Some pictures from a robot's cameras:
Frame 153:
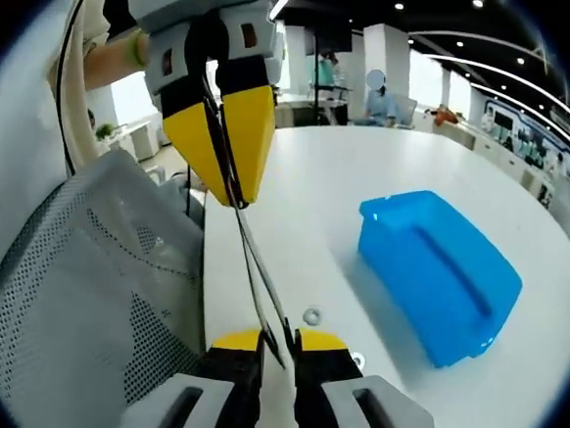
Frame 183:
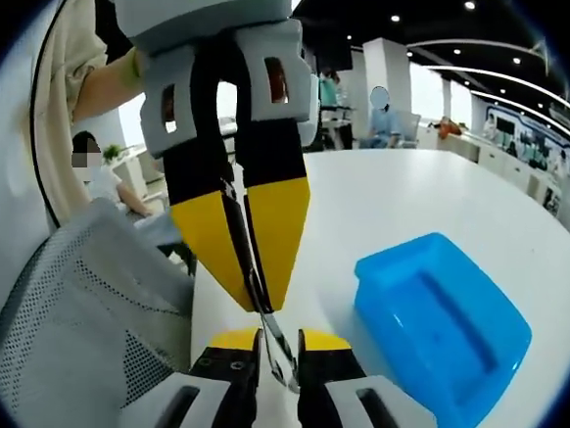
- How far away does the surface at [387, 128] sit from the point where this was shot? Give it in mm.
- about 1784 mm
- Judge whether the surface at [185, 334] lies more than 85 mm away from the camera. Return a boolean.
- true
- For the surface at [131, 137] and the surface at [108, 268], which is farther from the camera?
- the surface at [131, 137]
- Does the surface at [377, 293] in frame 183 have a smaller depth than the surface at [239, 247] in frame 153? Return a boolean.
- true
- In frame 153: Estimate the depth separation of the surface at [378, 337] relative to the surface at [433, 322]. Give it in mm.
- about 24 mm
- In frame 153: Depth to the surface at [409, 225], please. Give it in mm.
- about 226 mm
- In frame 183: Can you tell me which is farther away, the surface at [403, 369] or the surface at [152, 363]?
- the surface at [152, 363]
